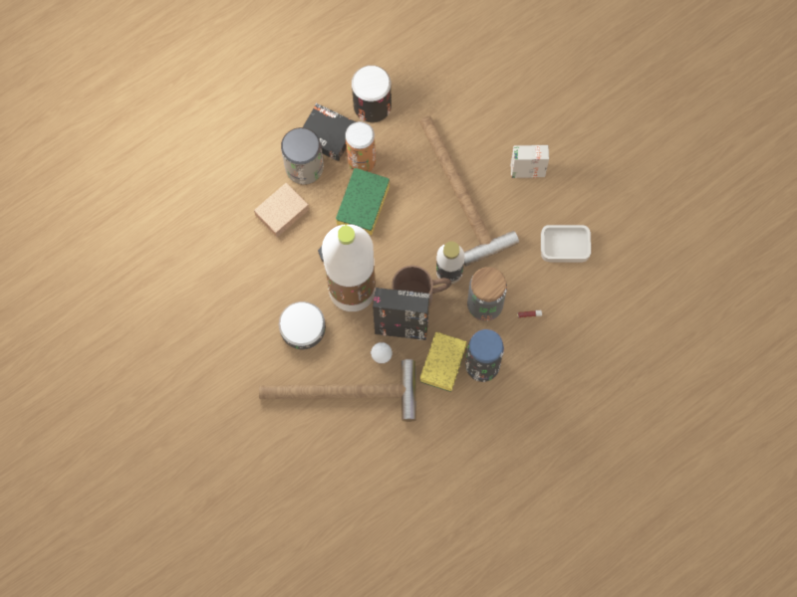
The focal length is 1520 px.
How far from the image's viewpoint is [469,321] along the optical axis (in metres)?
2.828

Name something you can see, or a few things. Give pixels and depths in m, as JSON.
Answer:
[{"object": "sponge", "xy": [363, 200], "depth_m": 2.865}]

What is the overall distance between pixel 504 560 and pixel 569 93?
916 millimetres

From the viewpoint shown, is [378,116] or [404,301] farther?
[378,116]

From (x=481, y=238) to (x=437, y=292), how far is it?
134mm

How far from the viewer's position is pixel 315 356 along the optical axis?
281.0cm

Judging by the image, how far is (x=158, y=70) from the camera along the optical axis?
117.43 inches

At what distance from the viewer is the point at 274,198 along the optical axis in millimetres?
2871

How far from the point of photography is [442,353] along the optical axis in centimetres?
278.0

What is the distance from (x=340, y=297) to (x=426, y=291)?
17.8 cm

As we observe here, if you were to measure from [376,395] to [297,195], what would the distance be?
414 mm

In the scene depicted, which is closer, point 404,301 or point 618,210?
point 404,301

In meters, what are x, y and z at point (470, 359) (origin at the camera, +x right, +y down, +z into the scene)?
(0.128, 0.108, 2.692)

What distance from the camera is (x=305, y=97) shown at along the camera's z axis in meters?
2.964

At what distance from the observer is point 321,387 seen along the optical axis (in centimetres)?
276.8

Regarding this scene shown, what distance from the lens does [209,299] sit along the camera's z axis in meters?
2.844

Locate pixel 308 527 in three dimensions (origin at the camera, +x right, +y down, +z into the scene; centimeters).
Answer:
(-16.1, 40.9, 271.7)
